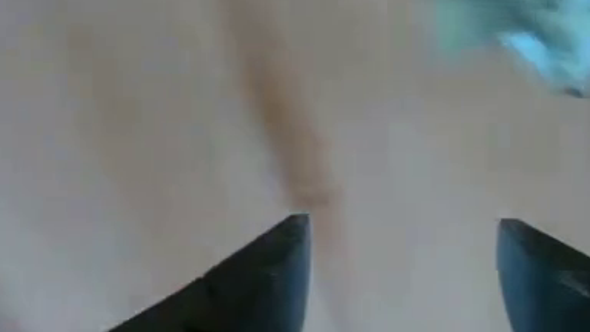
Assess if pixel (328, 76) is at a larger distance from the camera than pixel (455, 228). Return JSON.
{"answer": false}

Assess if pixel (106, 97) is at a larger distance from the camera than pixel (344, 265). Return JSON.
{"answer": false}

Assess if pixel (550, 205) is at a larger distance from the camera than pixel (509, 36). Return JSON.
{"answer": true}

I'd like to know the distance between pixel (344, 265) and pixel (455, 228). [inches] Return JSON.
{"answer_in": 1.5}

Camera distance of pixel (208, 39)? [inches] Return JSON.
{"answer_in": 5.2}

